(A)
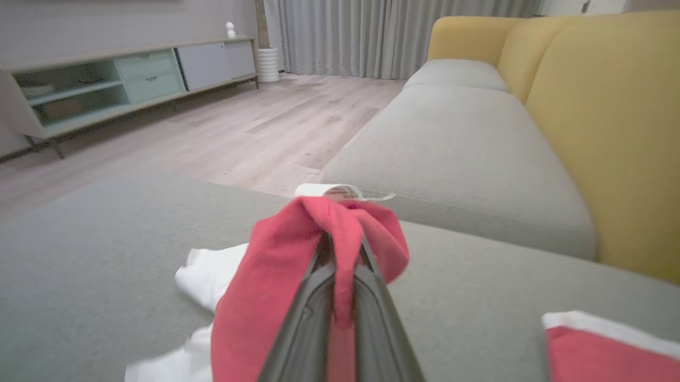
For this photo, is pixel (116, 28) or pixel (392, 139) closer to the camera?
It looks like pixel (392, 139) is nearer.
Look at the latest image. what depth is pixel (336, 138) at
That's 5.4 ft.
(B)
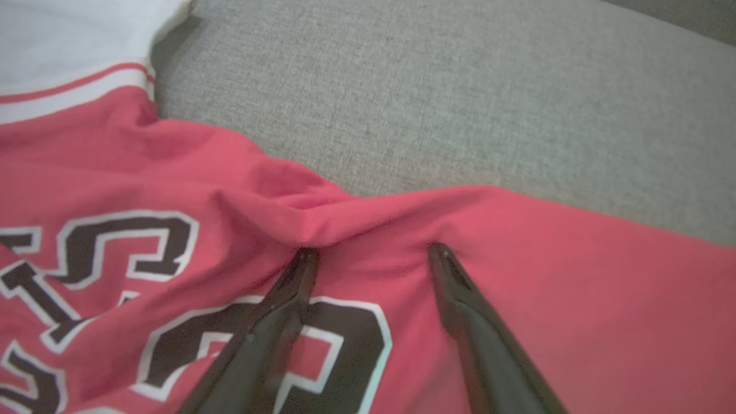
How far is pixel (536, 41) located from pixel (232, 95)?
About 0.5 ft apart.
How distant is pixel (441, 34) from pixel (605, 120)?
My estimate is 0.3 ft.
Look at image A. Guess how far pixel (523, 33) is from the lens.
Depth: 4.8 ft.
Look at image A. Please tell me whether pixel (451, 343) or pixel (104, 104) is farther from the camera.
Pixel (104, 104) is further away.
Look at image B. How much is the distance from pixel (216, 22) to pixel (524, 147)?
It comes to 0.5 ft.
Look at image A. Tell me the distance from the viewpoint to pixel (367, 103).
It's 7.6 ft away.
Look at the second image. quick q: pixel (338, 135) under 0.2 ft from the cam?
no
